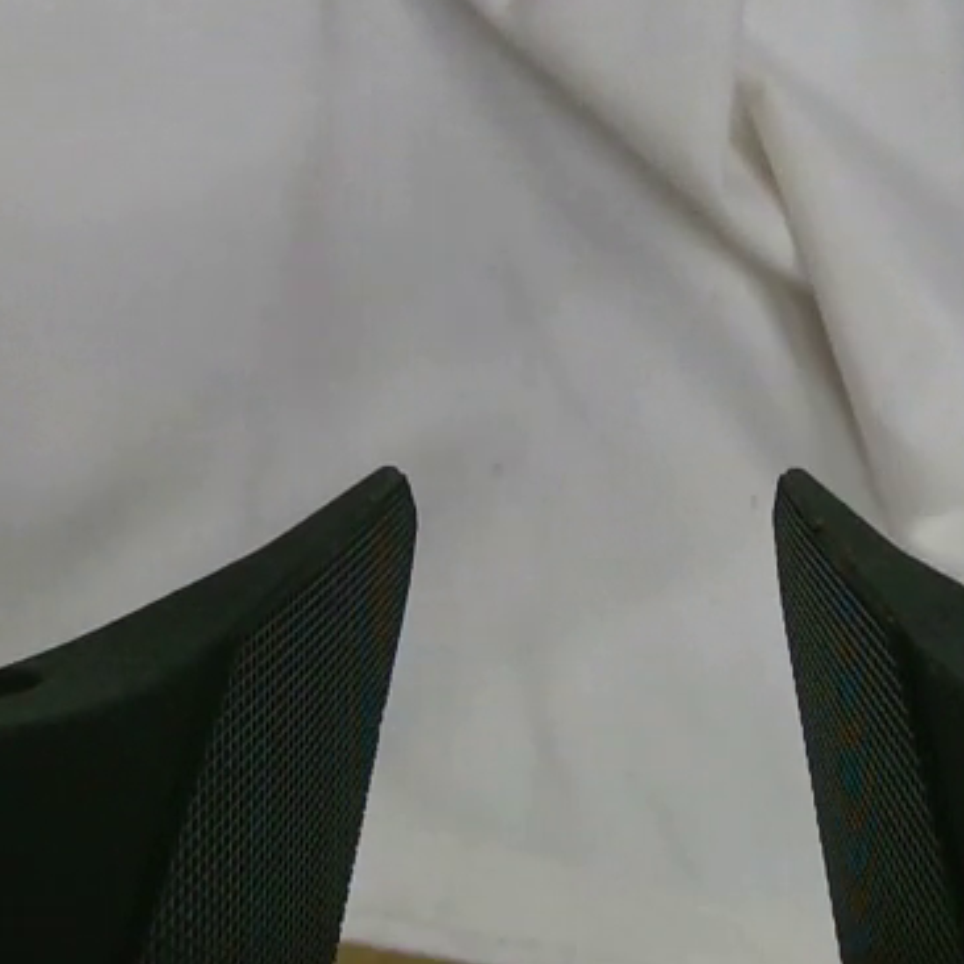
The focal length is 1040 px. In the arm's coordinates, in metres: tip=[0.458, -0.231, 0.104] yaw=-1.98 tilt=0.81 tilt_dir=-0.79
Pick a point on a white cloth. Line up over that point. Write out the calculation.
White cloth: at (599, 122)
Where the gripper would land: (465, 399)
Offset right in the image: about 0.031 m
Offset up in the image: about 0.060 m
Image right, in the arm's axes = (cos(yaw), sin(yaw)) = (cos(-1.98), sin(-1.98)) = (-0.398, -0.917)
Image up, in the arm's axes = (-sin(yaw), cos(yaw)) = (0.917, -0.398)
Move = offset right * image right + offset up * image up = 0.031 * (-0.398, -0.917) + 0.060 * (0.917, -0.398) = (0.043, -0.052) m
New position = tip + move = (0.458, -0.231) + (0.043, -0.052) = (0.501, -0.283) m
Distance to move = sqrt(0.043^2 + (-0.052)^2) = 0.067 m
Lined up already (within 0.02 m)? 0.067 >= 0.02, so no
